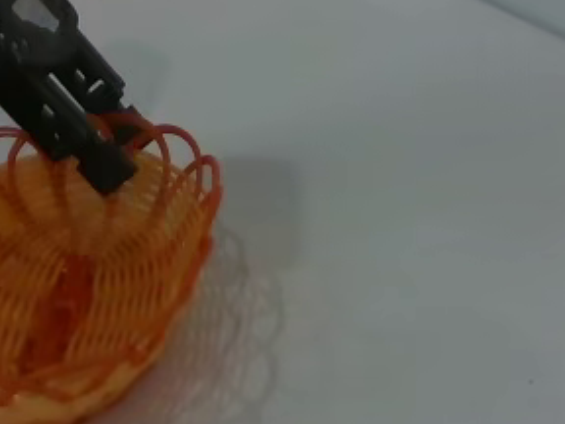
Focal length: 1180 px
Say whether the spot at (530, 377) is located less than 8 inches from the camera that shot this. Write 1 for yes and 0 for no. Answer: 0
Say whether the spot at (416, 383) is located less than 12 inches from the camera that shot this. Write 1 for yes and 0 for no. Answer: 0
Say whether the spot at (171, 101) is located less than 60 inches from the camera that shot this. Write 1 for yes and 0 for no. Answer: 1
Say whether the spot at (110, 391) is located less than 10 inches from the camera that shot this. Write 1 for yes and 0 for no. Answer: 0
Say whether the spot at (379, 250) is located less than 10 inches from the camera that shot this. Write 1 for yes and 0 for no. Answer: 0
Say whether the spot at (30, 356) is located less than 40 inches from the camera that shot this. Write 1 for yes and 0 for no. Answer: 1
